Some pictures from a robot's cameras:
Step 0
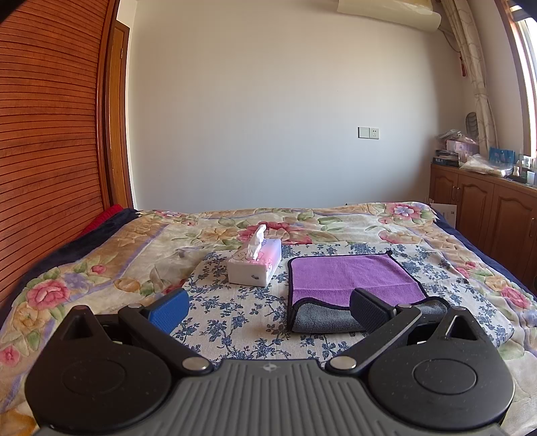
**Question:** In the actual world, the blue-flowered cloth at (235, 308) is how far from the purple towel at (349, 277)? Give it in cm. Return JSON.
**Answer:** {"estimate_cm": 26}

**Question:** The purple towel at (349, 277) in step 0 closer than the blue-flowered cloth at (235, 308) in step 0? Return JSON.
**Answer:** {"estimate": false}

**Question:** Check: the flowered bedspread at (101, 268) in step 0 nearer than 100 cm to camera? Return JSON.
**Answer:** {"estimate": true}

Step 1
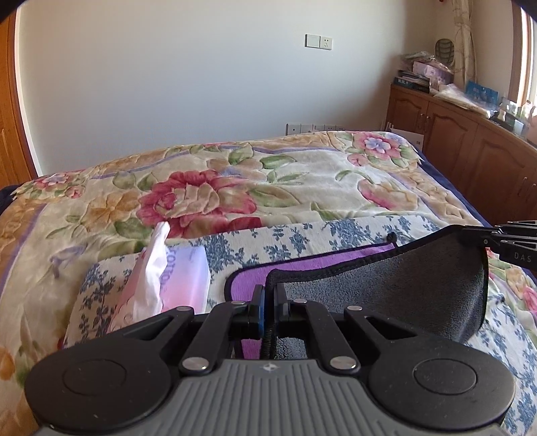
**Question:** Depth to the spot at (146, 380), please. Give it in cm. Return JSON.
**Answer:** {"estimate_cm": 5}

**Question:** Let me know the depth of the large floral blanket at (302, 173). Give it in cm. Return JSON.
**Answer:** {"estimate_cm": 63}

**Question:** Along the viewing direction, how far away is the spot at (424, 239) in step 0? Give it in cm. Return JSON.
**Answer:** {"estimate_cm": 78}

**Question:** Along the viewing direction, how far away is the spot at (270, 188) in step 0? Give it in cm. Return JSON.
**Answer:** {"estimate_cm": 186}

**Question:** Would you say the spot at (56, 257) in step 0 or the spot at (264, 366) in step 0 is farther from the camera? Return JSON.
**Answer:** {"estimate": "spot at (56, 257) in step 0"}

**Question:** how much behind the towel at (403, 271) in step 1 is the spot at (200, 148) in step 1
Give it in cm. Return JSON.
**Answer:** {"estimate_cm": 48}

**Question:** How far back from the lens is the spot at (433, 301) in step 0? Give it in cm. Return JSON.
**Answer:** {"estimate_cm": 38}

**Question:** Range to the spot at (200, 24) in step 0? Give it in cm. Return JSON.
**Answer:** {"estimate_cm": 141}

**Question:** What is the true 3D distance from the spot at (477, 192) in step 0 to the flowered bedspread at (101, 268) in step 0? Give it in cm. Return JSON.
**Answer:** {"estimate_cm": 190}

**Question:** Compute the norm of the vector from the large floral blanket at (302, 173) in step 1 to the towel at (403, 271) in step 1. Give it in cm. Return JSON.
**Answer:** {"estimate_cm": 46}

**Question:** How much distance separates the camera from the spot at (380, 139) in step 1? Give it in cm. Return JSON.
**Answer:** {"estimate_cm": 81}

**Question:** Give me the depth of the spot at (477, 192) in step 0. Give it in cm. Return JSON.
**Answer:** {"estimate_cm": 116}

